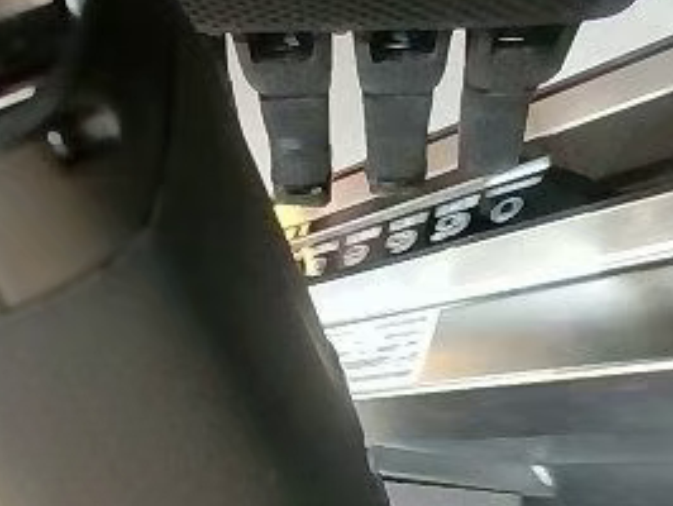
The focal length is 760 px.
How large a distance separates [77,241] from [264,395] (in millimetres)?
21

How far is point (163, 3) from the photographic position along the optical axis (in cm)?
6.4

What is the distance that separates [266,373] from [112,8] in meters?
0.031

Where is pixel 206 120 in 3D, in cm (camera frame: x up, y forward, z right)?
(1.1, 6.5, -1.1)

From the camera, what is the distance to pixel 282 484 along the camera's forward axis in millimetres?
69

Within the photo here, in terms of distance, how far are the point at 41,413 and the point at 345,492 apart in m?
0.034

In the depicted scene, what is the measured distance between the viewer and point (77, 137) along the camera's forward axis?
0.175ft

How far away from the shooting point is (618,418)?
13.3cm

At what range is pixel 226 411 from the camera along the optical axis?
2.46 inches

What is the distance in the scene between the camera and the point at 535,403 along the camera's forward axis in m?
0.143

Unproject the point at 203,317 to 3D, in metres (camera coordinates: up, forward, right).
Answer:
(-0.005, 0.060, -0.010)

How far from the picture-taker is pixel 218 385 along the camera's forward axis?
0.201ft

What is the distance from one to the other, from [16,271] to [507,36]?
0.092 meters

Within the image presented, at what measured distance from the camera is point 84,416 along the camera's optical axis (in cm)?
6.1

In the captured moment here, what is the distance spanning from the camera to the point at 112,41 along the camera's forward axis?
0.056 metres

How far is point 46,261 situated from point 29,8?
0.018 m

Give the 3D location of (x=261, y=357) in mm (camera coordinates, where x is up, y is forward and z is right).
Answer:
(-9, 66, -6)
